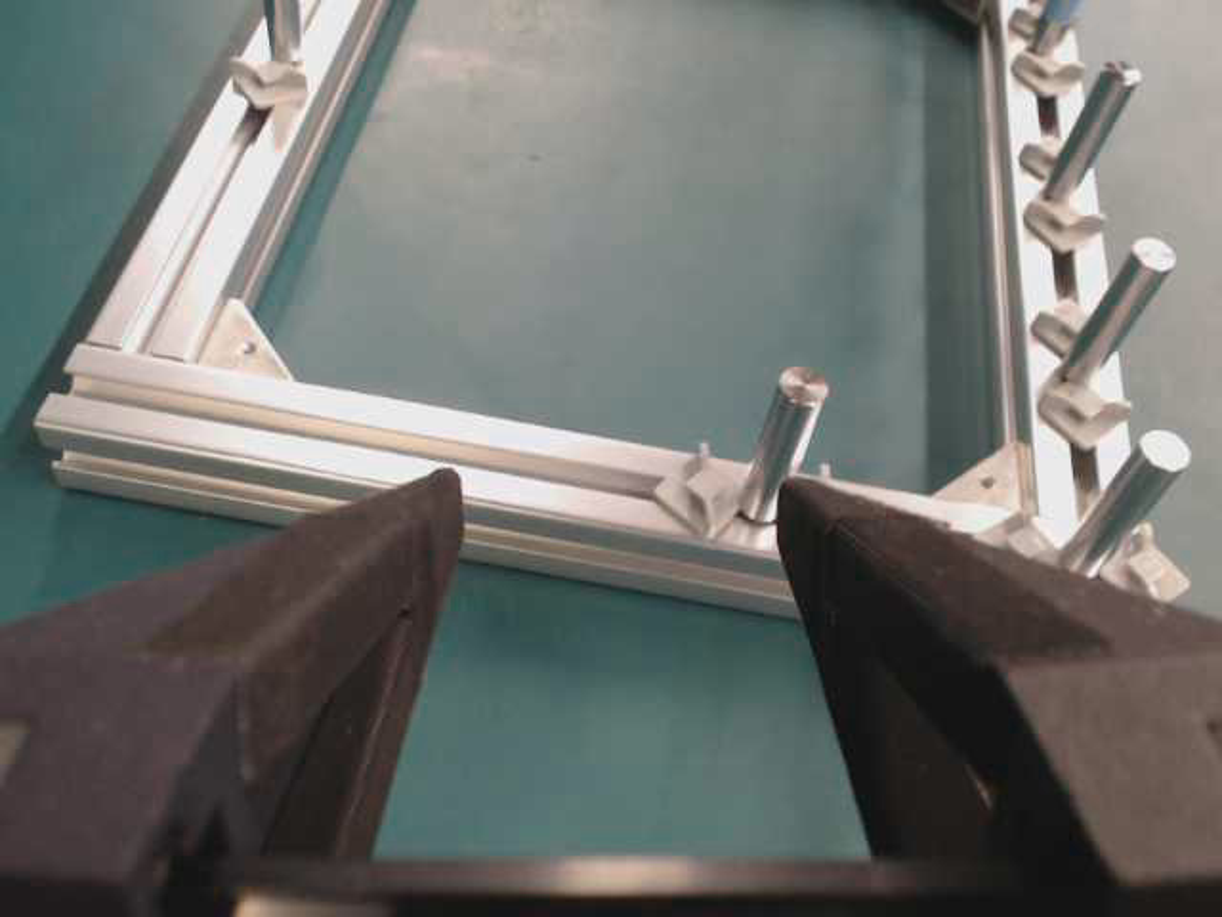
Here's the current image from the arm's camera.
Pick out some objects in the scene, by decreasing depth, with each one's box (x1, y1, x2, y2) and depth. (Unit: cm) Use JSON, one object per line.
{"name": "metal clip", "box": [1020, 138, 1062, 181], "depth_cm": 43.2}
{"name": "metal rod", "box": [1043, 63, 1142, 201], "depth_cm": 37.9}
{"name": "aluminum frame", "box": [36, 0, 1128, 615], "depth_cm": 34.0}
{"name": "metal clip", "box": [655, 443, 741, 537], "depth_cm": 33.2}
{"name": "metal rod", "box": [1060, 239, 1176, 384], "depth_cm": 32.7}
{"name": "metal rod", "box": [739, 367, 831, 523], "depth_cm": 30.4}
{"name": "metal rod", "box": [1058, 432, 1191, 577], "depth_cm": 28.1}

